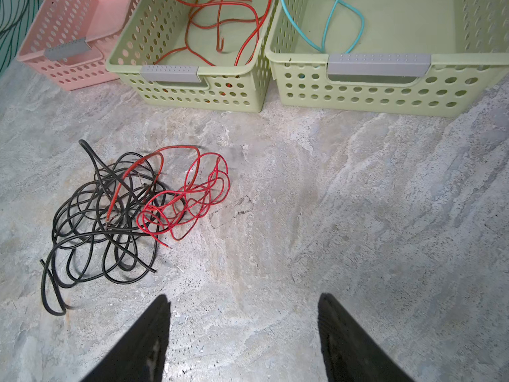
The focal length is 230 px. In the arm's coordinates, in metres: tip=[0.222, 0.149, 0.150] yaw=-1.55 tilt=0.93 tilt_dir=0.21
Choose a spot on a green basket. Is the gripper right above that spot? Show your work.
Green basket: at (452, 32)
Spot straight below the gripper: (275, 298)
Gap right in the image ≈ 0.239 m
Gap up in the image ≈ 0.276 m
Image right, in the arm's axes = (cos(yaw), sin(yaw)) = (cos(-1.55), sin(-1.55)) = (0.021, -1.000)
Image up, in the arm's axes = (-sin(yaw), cos(yaw)) = (1.000, 0.021)
Move = gap right × image right + gap up × image up = 0.239 × (0.021, -1.000) + 0.276 × (1.000, 0.021) = (0.281, -0.233) m
Goal = tip + move = (0.222, 0.149) + (0.281, -0.233) = (0.503, -0.084) m
Length of the move = √(0.281² + (-0.233)²) = 0.365 m
Lined up (within 0.02 m)? 0.365 ≥ 0.02, so no
